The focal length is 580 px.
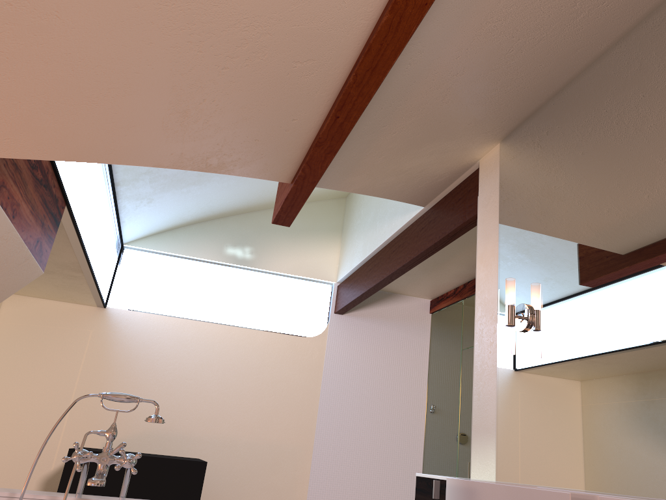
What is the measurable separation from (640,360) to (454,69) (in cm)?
119

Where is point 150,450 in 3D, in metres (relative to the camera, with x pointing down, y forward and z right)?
(1.48, 4.82, -1.52)

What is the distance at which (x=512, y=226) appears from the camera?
2706mm

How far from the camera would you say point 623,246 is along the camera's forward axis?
6.47 ft

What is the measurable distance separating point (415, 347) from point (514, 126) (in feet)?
10.6

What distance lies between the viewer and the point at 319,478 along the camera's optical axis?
5.15 m

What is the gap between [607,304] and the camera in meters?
1.99

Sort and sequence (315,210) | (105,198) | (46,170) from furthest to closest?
(315,210), (105,198), (46,170)

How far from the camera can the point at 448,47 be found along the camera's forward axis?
1.97 m

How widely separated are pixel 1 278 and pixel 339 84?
1.60 m

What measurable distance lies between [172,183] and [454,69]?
9.37 ft

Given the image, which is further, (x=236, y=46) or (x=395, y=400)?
(x=395, y=400)

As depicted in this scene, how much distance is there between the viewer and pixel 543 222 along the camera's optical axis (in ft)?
8.09

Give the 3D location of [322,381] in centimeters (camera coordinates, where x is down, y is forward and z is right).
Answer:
(102, 540, -10)

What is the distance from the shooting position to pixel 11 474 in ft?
14.7

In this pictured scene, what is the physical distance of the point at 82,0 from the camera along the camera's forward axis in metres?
1.24

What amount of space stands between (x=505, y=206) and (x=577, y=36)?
2.81ft

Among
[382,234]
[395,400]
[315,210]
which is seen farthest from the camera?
[315,210]

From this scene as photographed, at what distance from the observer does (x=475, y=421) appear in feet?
8.82

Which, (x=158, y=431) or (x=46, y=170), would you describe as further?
(x=158, y=431)

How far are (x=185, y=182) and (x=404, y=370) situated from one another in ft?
9.01

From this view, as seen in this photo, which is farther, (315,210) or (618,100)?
(315,210)

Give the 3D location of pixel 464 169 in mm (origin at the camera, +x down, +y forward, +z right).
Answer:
(-597, 3327, 760)
